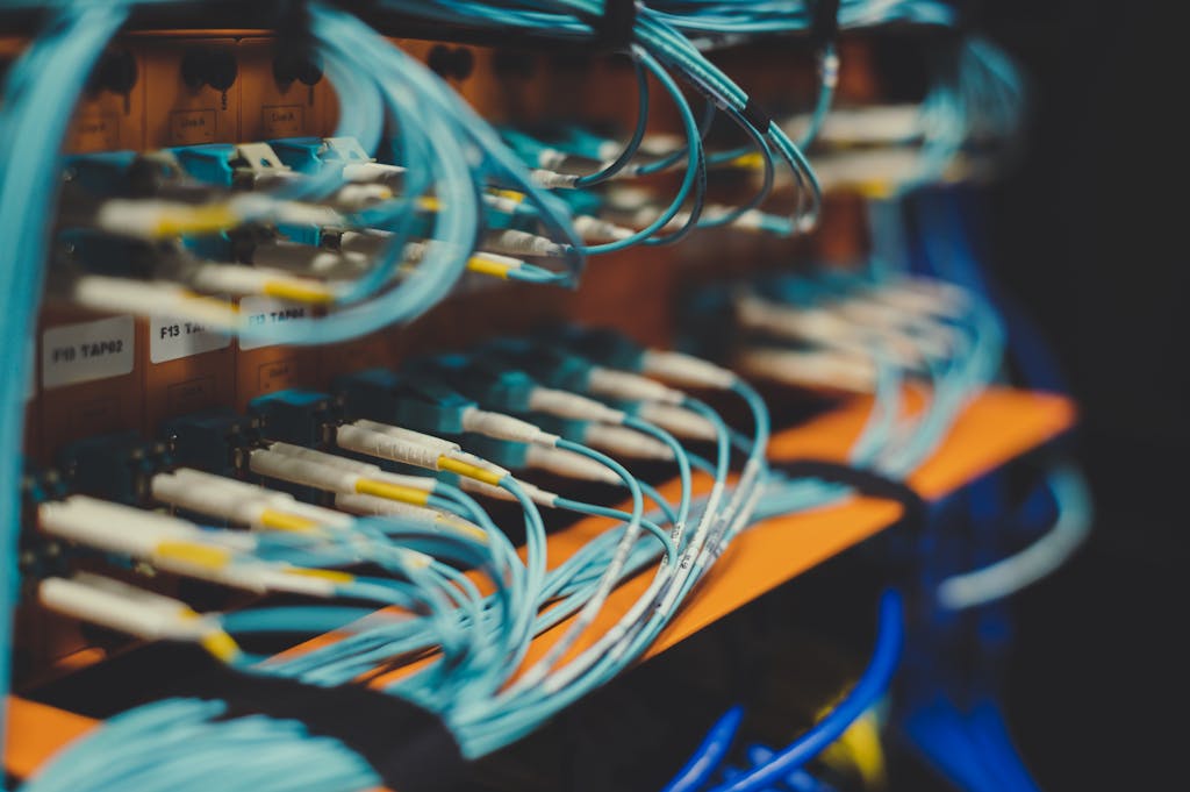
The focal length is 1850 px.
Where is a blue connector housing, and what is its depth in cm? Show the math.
Location: (403, 400)
Endpoints: (335, 386), (477, 405)
Apparent size = √((477 − 335)² + (405 − 386)²) = 143 px
Actual size ≈ 3.0 cm
Depth = focal length × actual size ÷ apparent size = 1850 × 3.0 ÷ 143 = 38.8 cm
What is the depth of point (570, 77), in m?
0.461
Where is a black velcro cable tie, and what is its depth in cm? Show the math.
Location: (353, 726)
Endpoints: (206, 676), (463, 765)
Apparent size = √((463 − 206)² + (765 − 676)²) = 272 px
Actual size ≈ 4.7 cm
Depth = focal length × actual size ÷ apparent size = 1850 × 4.7 ÷ 272 = 32.0 cm
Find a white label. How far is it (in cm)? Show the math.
Location: (87, 351)
Endpoints: (42, 364), (135, 337)
Apparent size = √((135 − 42)² + (364 − 337)²) = 97 px
Actual size ≈ 1.8 cm
Depth = focal length × actual size ÷ apparent size = 1850 × 1.8 ÷ 97 = 34.3 cm
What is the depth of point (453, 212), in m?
0.322
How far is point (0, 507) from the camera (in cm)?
28.9
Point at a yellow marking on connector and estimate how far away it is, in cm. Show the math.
Location: (196, 220)
Endpoints: (153, 227), (238, 215)
Apparent size = √((238 − 153)² + (227 − 215)²) = 86 px
Actual size ≈ 1.4 cm
Depth = focal length × actual size ÷ apparent size = 1850 × 1.4 ÷ 86 = 30.1 cm
